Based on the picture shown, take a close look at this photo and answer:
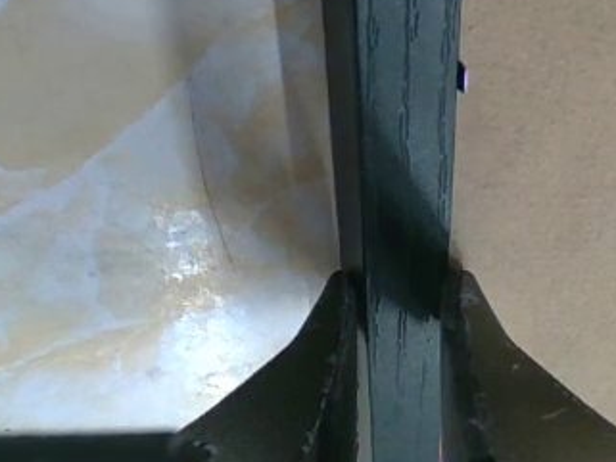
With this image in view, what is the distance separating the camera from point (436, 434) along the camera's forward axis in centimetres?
17.3

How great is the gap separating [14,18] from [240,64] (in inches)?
1.17

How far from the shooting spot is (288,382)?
9.6cm

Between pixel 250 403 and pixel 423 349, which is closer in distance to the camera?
pixel 250 403

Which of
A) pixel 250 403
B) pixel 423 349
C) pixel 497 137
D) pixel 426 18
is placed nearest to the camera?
pixel 250 403

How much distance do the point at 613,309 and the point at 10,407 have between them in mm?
119

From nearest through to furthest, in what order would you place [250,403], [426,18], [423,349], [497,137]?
1. [250,403]
2. [426,18]
3. [497,137]
4. [423,349]

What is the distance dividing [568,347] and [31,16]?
0.414 ft

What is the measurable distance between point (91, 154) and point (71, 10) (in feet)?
0.075

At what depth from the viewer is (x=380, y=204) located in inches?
5.09

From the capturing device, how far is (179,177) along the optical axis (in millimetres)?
129

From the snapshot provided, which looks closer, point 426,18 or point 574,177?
point 426,18

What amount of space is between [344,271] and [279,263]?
1.1cm

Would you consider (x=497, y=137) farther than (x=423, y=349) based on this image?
No

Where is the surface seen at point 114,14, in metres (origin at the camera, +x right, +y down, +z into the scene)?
(-0.025, -0.028, 0.109)

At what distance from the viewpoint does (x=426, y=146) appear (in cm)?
12.6

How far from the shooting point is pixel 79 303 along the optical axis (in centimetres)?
14.1

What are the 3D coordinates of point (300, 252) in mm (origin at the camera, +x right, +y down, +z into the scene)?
(-1, 4, 147)

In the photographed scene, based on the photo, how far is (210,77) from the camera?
119 millimetres

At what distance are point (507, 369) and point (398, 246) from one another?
42 millimetres

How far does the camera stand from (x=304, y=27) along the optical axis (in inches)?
4.60

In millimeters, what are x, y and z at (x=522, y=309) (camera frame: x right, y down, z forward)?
(43, 16, 164)

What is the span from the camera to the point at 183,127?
0.404ft
